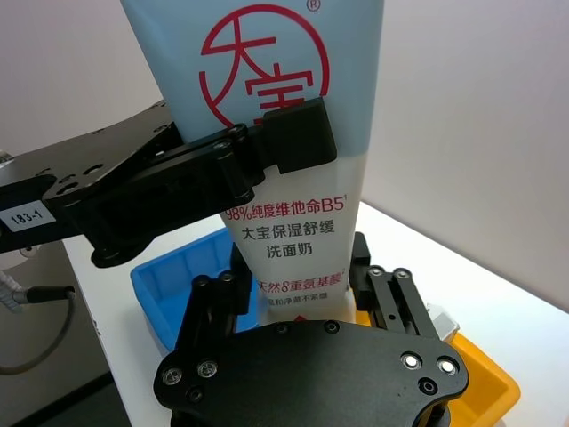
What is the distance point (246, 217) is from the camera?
0.406ft

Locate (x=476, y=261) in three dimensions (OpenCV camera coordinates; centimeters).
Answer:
(30.1, 7.6, 54.7)

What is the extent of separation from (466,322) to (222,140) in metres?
0.468

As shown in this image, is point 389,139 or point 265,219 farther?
point 389,139

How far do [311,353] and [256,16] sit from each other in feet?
0.312

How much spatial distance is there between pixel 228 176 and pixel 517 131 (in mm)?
457

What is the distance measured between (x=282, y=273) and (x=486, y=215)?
46.6 cm

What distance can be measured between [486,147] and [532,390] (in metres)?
0.294

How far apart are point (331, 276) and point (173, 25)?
10.6cm

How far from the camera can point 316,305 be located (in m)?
0.153

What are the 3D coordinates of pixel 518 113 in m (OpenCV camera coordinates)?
(0.280, -0.119, 0.416)

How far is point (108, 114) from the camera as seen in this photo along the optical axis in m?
0.800

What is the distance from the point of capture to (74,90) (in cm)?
74.2

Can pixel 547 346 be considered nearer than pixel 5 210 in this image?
No

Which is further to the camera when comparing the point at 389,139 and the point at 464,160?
the point at 389,139

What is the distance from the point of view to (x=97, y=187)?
89 millimetres

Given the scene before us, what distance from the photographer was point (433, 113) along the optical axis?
505mm

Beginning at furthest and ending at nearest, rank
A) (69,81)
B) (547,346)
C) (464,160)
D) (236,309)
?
(69,81) → (464,160) → (547,346) → (236,309)

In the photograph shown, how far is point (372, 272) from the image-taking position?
15.8 cm

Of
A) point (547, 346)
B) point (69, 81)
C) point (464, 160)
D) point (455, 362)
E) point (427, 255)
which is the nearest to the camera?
point (455, 362)

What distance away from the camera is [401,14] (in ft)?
1.570

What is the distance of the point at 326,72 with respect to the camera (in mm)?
87

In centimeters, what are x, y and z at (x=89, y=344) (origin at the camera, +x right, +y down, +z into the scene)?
(-63.1, 42.4, 111.1)
